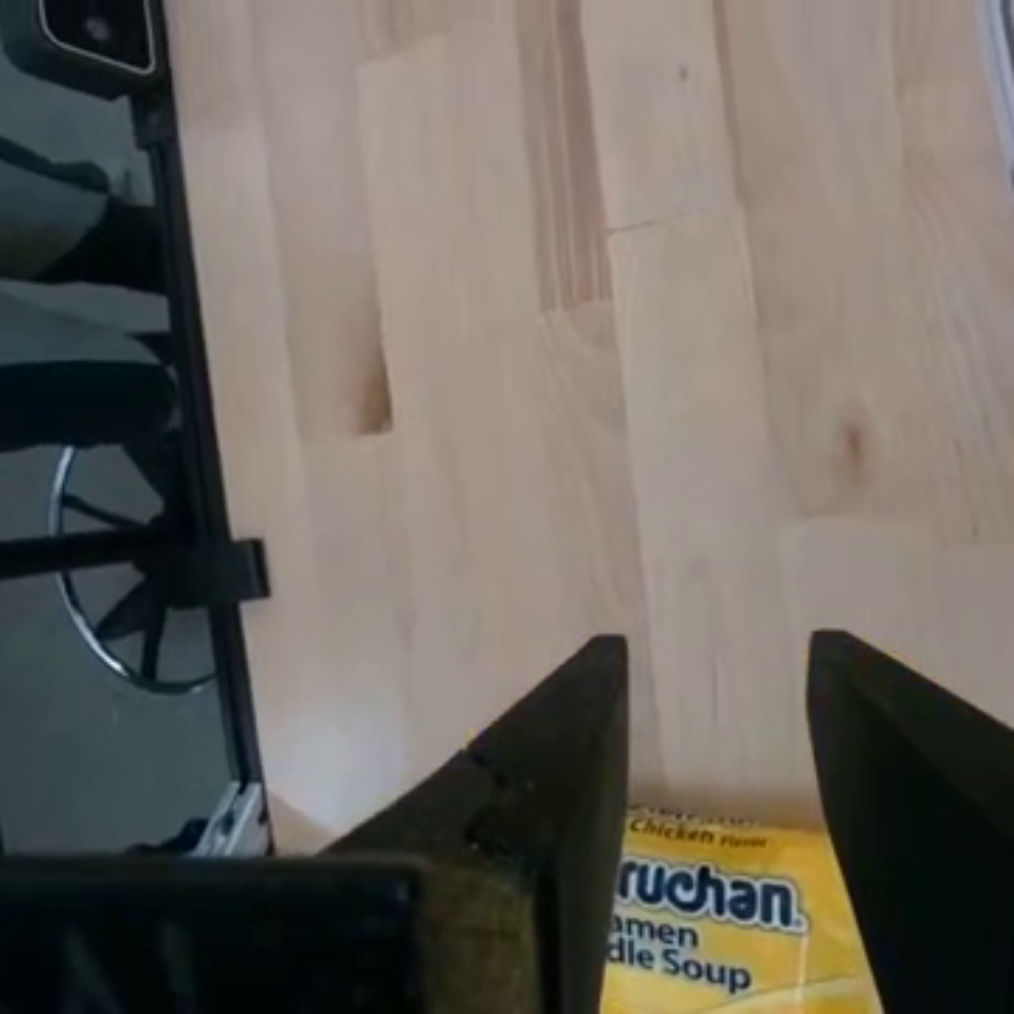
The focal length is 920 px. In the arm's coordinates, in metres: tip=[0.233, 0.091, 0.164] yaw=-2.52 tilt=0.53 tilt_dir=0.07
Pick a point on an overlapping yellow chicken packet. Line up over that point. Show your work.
Overlapping yellow chicken packet: at (730, 919)
Spot straight below the gripper: (930, 531)
Gap right in the image ≈ -0.048 m
Gap up in the image ≈ -0.115 m
Image right, in the arm's axes = (cos(yaw), sin(yaw)) = (cos(-2.52), sin(-2.52)) = (-0.813, -0.582)
Image up, in the arm's axes = (-sin(yaw), cos(yaw)) = (0.582, -0.813)
Move = gap right × image right + gap up × image up = -0.048 × (-0.813, -0.582) + (-0.115) × (0.582, -0.813) = (-0.028, 0.121) m
Goal = tip + move = (0.233, 0.091) + (-0.028, 0.121) = (0.205, 0.212) m
Length of the move = √((-0.028)² + 0.121²) = 0.124 m
Lined up to begin with (within 0.02 m)? 0.124 ≥ 0.02, so no
